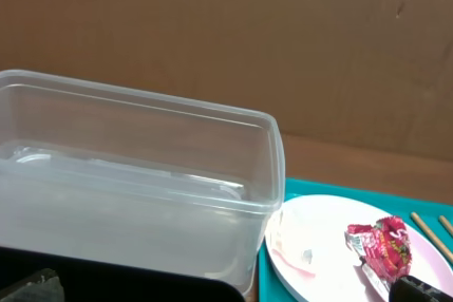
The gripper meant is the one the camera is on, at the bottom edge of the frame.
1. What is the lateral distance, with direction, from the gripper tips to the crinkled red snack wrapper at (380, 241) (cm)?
right: 15.2
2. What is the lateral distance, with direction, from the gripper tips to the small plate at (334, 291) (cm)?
right: 9.6
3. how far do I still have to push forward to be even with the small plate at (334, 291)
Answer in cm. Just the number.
15.8
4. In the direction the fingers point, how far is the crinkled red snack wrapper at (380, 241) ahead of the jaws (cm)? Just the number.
20.4
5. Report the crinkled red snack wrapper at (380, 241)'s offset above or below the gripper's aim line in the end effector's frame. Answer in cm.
down: 14.3
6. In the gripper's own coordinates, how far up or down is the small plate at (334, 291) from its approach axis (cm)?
down: 16.5
